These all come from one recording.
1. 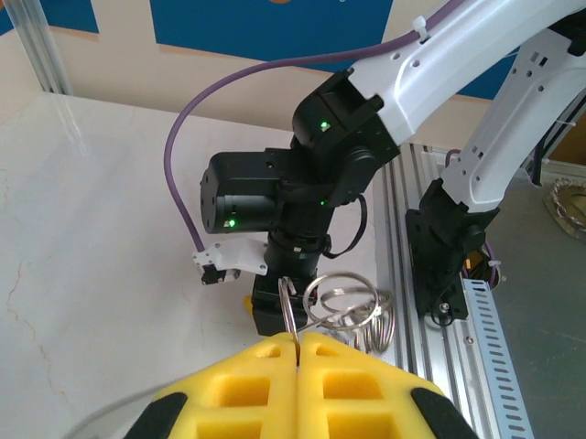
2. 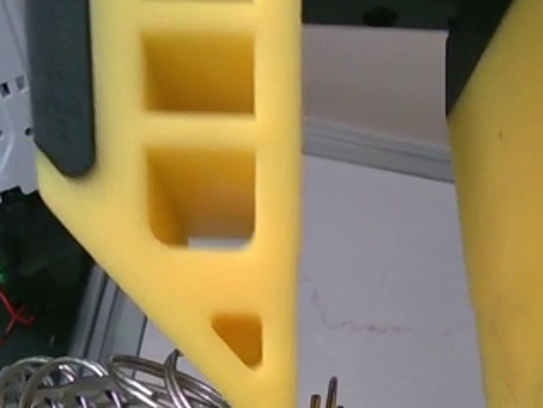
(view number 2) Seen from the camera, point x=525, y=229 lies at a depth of 76 millimetres.
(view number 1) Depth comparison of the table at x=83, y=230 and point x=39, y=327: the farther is the table at x=83, y=230.
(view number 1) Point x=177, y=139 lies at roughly 697 millimetres from the camera.
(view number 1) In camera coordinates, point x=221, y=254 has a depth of 371 millimetres.
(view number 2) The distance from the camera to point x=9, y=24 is 391 millimetres.
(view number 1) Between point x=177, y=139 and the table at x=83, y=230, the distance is 253 millimetres.
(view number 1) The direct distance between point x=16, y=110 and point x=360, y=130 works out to 749 millimetres.
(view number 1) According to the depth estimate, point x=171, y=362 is 417 millimetres from the camera.
